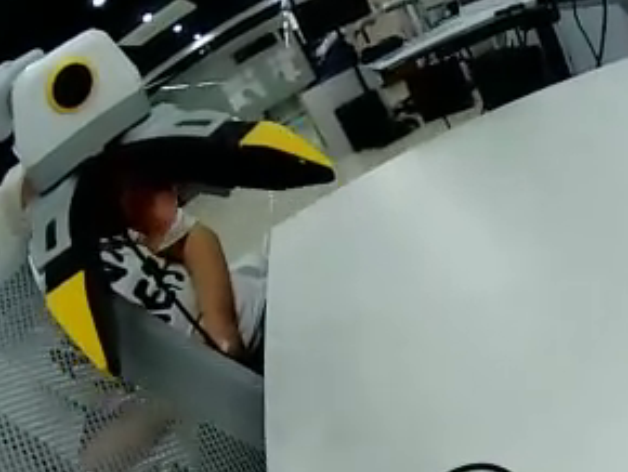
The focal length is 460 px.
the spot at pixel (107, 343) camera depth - 15cm
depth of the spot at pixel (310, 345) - 29cm
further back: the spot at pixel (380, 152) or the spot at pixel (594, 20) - the spot at pixel (380, 152)
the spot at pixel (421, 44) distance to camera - 65cm
